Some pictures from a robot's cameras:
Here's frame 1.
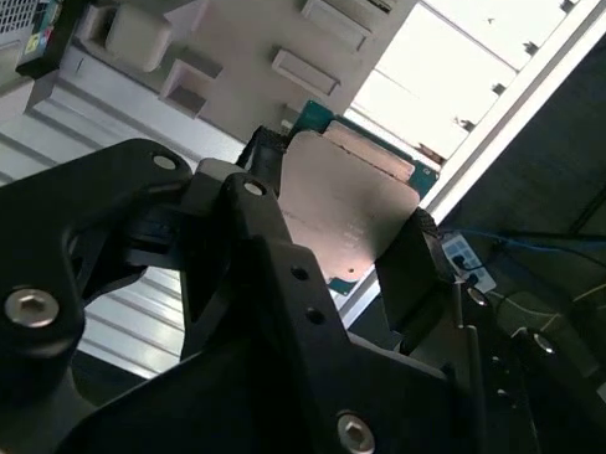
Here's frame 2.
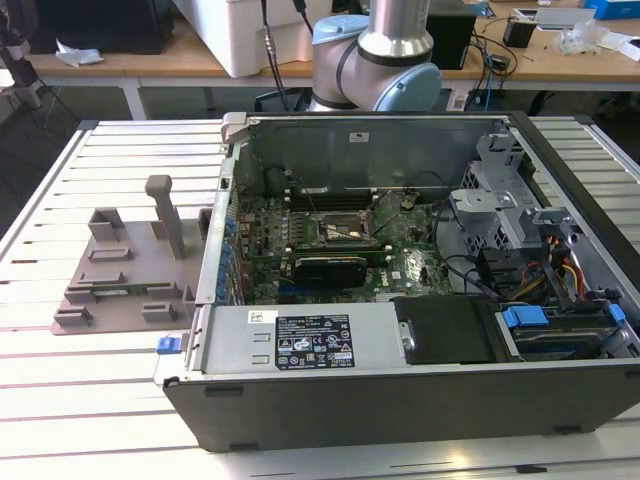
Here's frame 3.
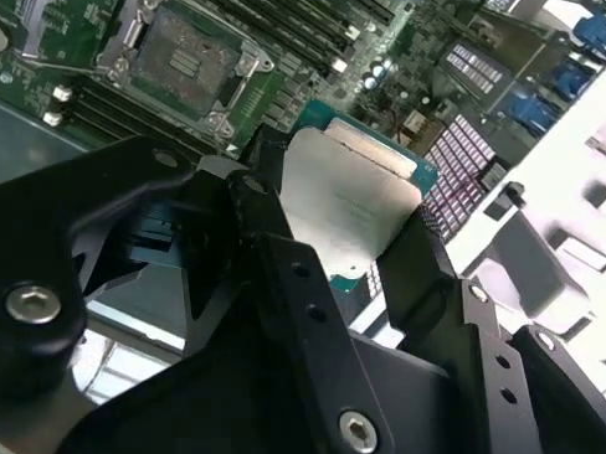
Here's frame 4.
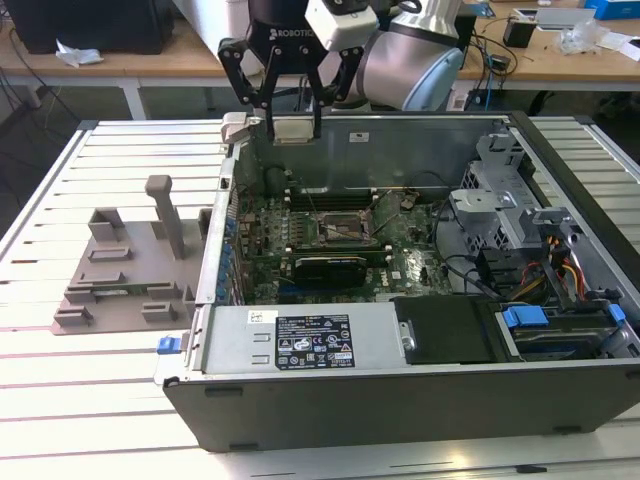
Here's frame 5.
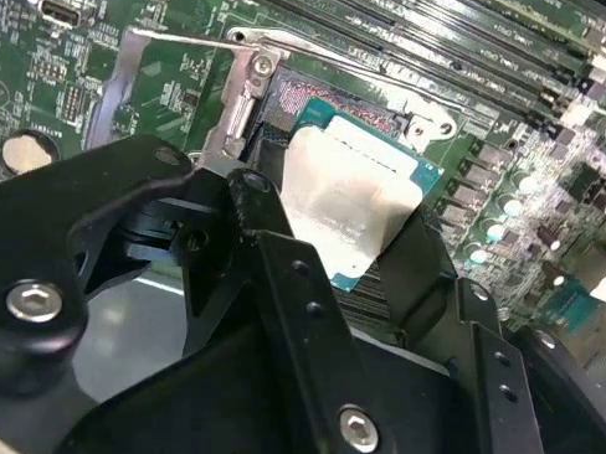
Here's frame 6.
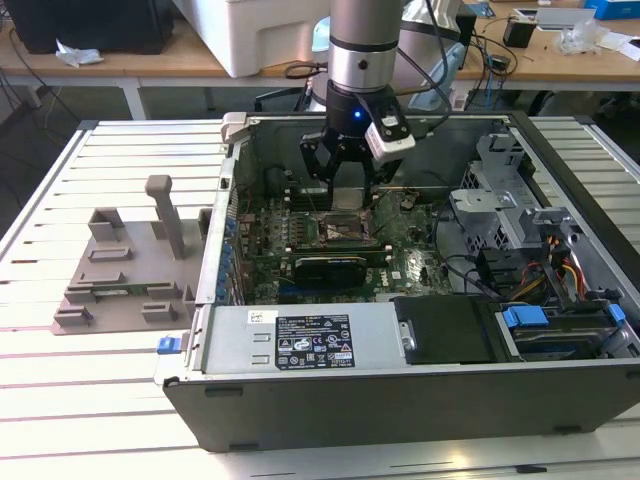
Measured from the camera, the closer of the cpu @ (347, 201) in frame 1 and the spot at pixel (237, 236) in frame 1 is the spot at pixel (237, 236) in frame 1.
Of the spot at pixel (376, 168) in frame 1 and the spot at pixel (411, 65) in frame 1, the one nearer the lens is the spot at pixel (376, 168) in frame 1.
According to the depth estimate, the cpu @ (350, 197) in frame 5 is 5.8 inches from the camera.
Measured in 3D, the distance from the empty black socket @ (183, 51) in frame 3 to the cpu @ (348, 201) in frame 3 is 9.0 inches.
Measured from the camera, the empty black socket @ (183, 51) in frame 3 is 12.8 inches away.
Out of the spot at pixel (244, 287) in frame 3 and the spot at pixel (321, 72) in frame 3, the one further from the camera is the spot at pixel (321, 72) in frame 3.
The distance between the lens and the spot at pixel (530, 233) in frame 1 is 53.3 inches.
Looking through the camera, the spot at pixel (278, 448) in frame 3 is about 2.6 inches away.
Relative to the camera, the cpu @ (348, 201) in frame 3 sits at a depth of 5.8 inches.
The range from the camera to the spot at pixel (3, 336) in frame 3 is 2.3 inches.
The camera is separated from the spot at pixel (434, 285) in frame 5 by 5.1 inches.
